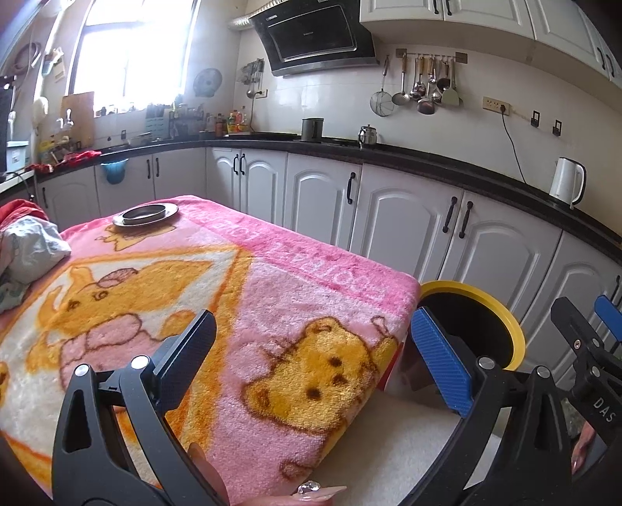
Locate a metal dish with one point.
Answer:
(145,214)

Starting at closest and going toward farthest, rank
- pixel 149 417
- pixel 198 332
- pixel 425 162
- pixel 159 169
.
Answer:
pixel 149 417, pixel 198 332, pixel 425 162, pixel 159 169

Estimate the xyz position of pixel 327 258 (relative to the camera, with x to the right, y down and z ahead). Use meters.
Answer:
(0.031, 0.019, 0.439)

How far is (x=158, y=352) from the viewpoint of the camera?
0.071m

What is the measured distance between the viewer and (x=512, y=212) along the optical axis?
552 millimetres

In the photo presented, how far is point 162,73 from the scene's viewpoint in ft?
4.419

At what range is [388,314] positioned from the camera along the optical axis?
12.05 inches

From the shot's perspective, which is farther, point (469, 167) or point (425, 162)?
point (469, 167)

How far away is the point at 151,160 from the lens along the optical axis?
1.223 m

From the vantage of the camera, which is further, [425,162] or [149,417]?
[425,162]

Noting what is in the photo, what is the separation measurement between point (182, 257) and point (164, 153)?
132.4 centimetres

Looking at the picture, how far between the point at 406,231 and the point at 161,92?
7.074 ft

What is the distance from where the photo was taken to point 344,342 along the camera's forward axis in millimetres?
257

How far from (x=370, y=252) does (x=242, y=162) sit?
897 millimetres

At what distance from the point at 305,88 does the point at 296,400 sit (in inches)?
72.88

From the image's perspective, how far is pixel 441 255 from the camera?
761mm

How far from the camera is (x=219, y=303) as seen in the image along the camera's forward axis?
297 millimetres

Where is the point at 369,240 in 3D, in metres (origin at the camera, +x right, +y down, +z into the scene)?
(0.233, -0.029, 0.940)

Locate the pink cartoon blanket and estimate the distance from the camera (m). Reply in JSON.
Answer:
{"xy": [272, 296], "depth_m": 0.326}
